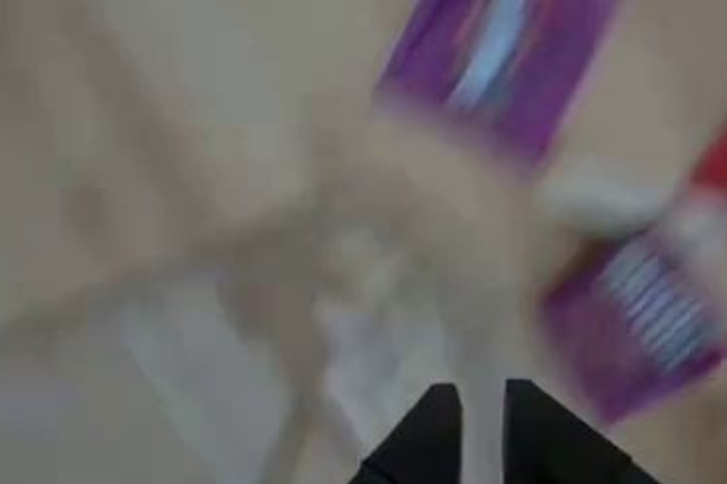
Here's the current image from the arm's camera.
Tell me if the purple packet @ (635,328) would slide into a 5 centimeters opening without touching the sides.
Nope.
